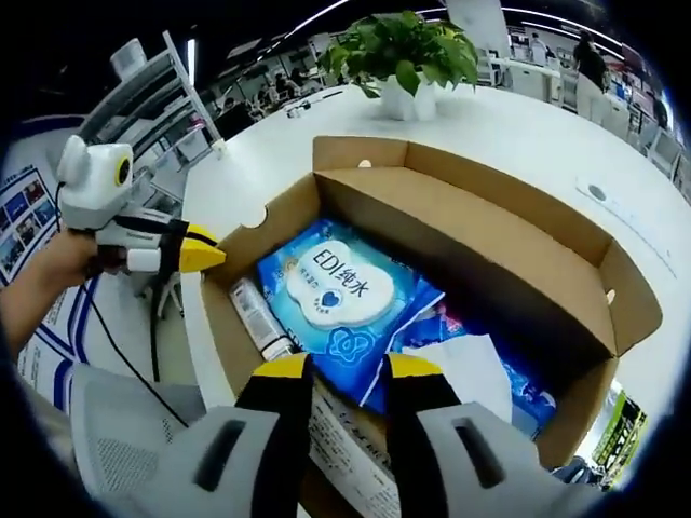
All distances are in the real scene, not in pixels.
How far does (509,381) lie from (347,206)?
0.618 feet

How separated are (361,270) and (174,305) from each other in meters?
1.989

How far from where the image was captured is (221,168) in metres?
0.728

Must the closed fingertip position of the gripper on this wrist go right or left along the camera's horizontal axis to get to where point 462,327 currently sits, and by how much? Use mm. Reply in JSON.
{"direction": "right", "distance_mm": 67}

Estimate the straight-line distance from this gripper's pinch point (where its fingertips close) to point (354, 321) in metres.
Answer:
0.033

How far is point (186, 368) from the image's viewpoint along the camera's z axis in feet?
3.553

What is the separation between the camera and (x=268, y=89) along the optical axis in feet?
14.321

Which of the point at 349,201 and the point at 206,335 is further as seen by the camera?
the point at 206,335

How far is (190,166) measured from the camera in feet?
4.900

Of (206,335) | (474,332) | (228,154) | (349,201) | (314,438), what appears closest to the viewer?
(314,438)

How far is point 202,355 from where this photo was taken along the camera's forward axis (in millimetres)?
226

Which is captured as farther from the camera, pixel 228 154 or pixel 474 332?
pixel 228 154

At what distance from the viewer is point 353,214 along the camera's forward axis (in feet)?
0.674

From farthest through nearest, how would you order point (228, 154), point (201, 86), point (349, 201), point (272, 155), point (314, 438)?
1. point (201, 86)
2. point (228, 154)
3. point (272, 155)
4. point (349, 201)
5. point (314, 438)

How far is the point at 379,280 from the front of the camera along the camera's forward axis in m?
0.176

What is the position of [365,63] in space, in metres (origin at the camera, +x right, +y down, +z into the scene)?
(0.040, -0.407, 0.354)

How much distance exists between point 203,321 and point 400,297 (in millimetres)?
267

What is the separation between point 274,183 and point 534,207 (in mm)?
457

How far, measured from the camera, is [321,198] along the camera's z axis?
0.238m

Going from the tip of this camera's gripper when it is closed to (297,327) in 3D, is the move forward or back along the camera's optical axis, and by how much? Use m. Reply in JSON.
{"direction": "forward", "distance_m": 0.048}

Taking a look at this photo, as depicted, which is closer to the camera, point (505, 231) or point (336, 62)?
point (505, 231)

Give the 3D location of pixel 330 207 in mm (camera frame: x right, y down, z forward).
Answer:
(-16, -49, 235)

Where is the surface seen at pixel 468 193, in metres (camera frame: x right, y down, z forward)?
(0.141, -0.071, 0.232)

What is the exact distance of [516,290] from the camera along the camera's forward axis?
0.319 feet

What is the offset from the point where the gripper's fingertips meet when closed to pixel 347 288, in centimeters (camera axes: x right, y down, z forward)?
(-1.1, -2.8, 5.3)

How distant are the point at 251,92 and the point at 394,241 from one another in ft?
20.904

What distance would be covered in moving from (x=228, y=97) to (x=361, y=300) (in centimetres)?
645.2
